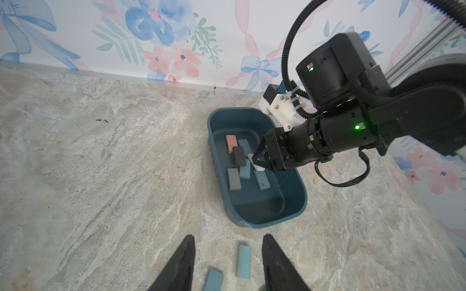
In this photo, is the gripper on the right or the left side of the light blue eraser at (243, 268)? Left.
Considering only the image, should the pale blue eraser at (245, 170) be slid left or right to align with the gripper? Left.
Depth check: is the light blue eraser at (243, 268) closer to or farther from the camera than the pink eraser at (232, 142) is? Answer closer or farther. Closer.
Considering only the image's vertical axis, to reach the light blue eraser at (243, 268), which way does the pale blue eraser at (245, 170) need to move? Down.
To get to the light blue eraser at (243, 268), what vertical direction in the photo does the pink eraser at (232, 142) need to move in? Down.
